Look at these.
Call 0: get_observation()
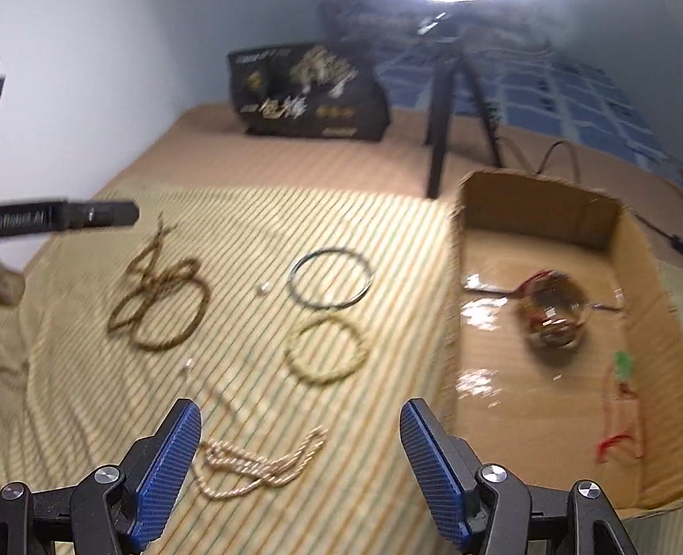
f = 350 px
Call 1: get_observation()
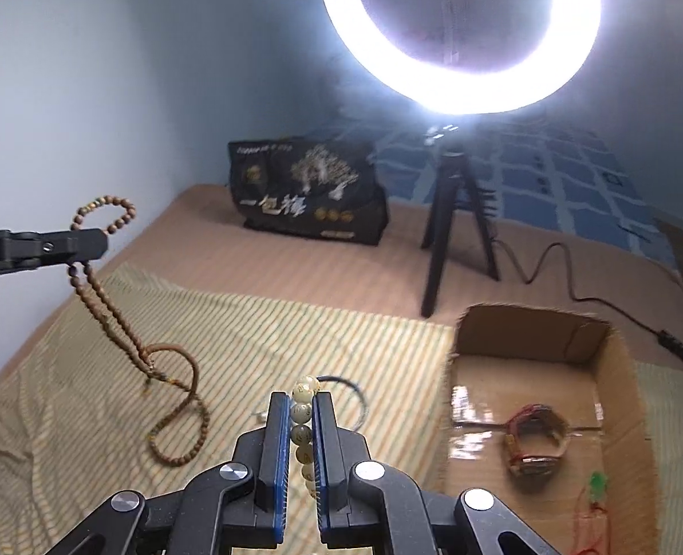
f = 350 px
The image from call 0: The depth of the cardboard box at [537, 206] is 28 centimeters.
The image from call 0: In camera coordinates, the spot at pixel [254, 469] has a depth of 19 centimeters.
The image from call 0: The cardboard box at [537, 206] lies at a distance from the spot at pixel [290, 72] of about 36 centimeters.
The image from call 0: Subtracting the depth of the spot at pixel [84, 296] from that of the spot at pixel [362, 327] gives -7 centimeters.
